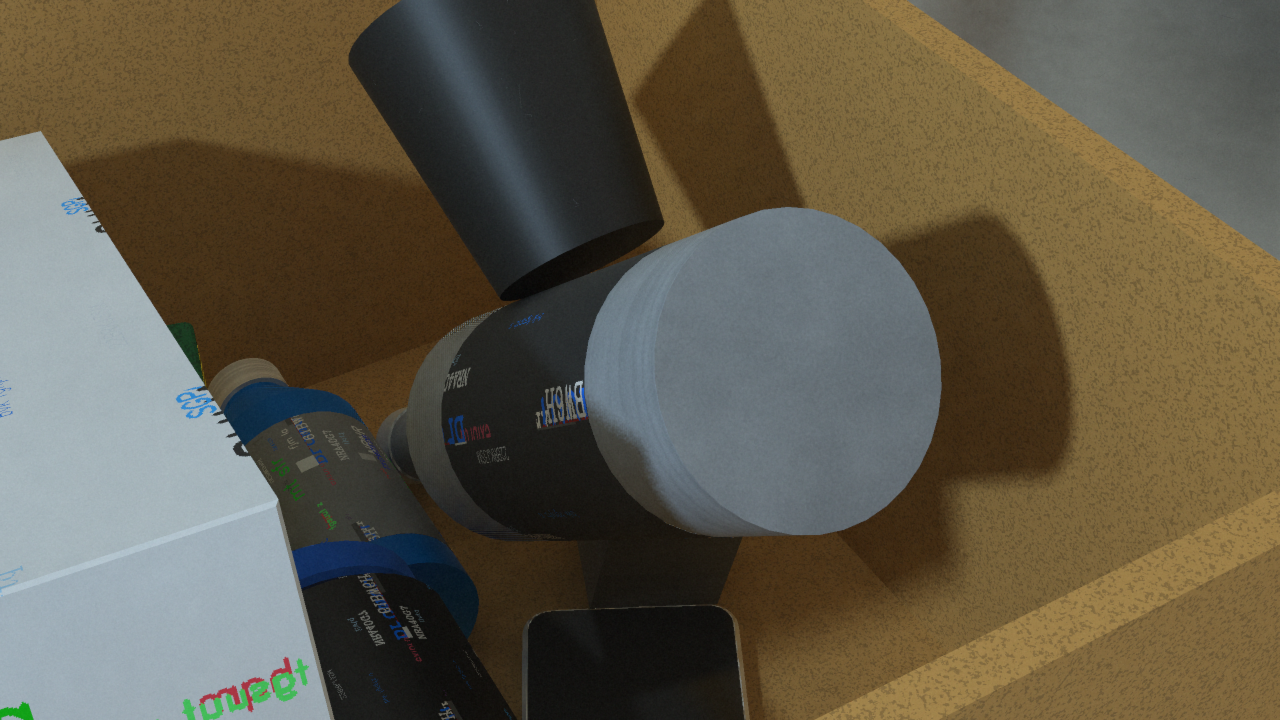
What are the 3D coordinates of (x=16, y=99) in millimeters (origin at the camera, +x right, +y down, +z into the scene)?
(-207, -87, 577)

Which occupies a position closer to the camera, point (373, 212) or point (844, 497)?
point (844, 497)

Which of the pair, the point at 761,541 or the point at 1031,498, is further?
the point at 761,541

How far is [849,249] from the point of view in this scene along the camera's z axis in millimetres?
408

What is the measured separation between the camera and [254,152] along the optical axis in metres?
0.636

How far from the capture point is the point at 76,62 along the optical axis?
58.0 cm

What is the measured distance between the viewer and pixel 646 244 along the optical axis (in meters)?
0.714

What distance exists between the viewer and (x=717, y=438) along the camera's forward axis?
388mm

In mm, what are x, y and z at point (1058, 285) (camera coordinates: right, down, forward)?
(116, -21, 481)

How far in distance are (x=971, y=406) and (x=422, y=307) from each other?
0.879 feet

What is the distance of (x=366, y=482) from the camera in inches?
23.14

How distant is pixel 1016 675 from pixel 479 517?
0.239 m

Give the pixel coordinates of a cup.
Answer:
[514, 132]

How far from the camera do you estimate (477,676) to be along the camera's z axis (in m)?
0.499

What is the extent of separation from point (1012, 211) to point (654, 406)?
6.06 inches

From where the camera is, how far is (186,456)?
317 millimetres

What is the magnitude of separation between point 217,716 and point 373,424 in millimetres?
396

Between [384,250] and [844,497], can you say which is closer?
[844,497]
